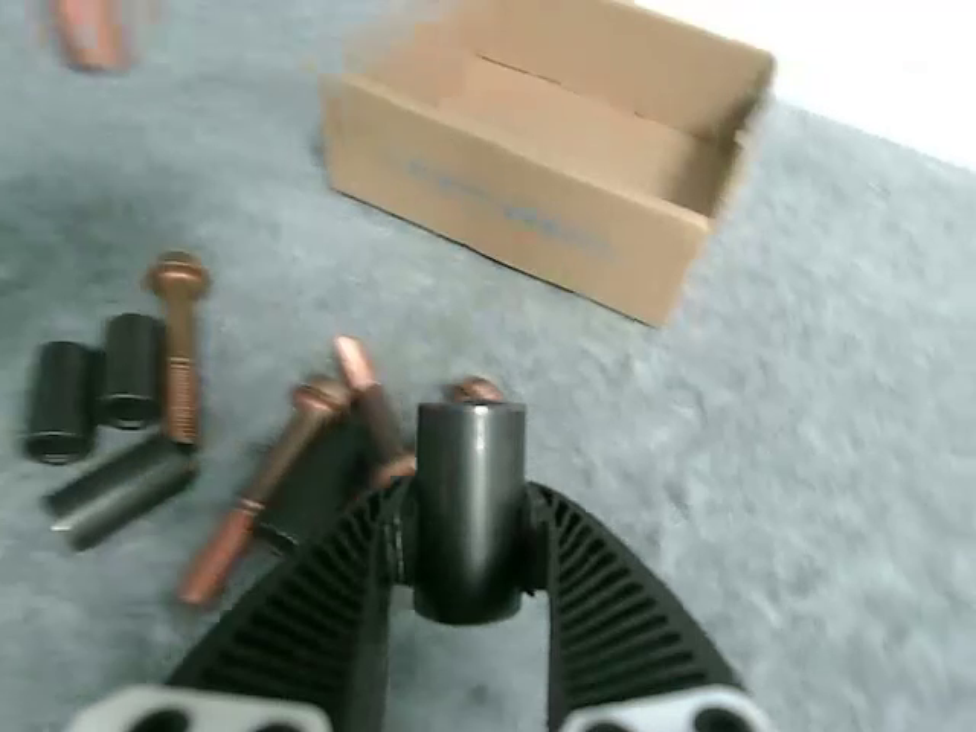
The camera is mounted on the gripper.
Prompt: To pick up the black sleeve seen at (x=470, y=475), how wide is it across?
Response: Approx. 2cm.

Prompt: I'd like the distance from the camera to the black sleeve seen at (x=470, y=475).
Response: Approx. 12cm.

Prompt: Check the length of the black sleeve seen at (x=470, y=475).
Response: Approx. 4cm.

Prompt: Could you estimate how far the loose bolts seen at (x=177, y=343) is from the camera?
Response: Approx. 22cm.

